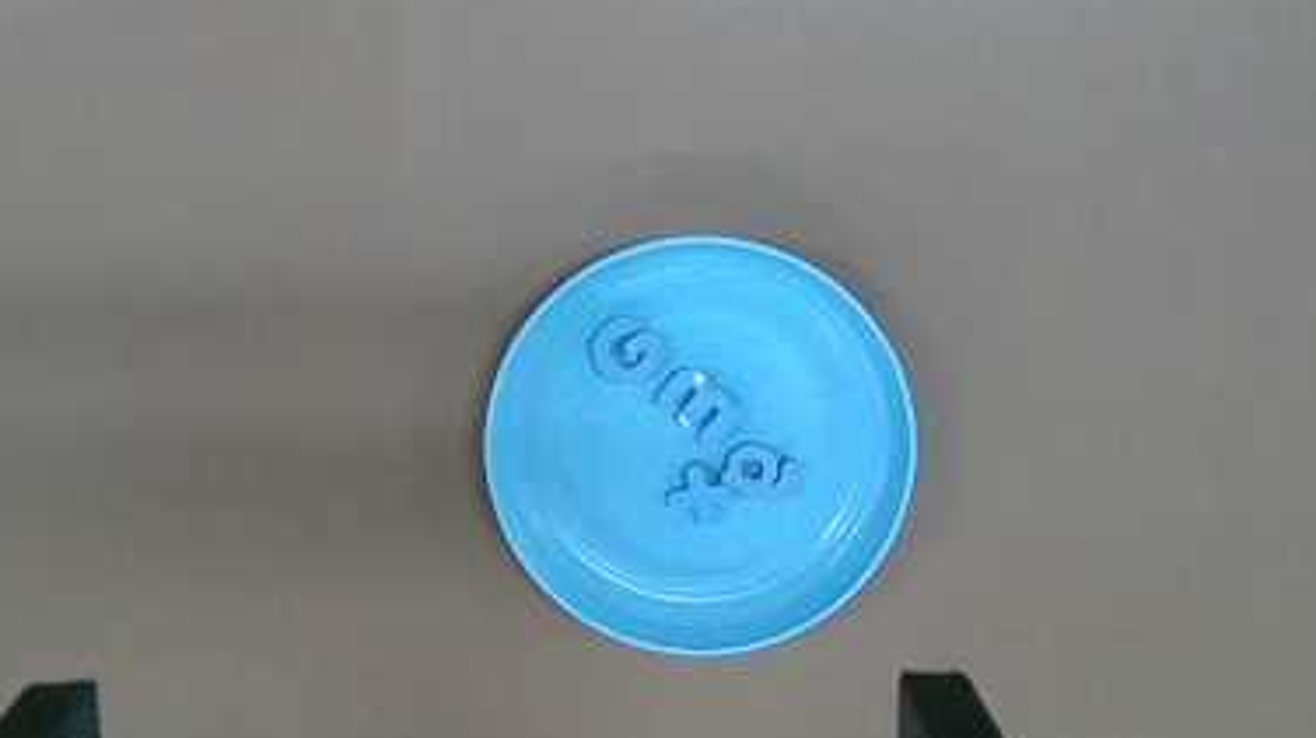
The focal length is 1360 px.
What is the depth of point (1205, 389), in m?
0.634
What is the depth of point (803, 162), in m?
0.630
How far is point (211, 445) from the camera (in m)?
0.654
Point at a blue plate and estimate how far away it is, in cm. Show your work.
Position in the image: (701, 410)
Edge pixels: (484, 445), (915, 445)
Apparent span = 915 - 484 = 431 px
Real span ≈ 19.8 cm
Depth = focal length × real span / apparent span = 1360 × 19.8 / 431 = 62.5 cm
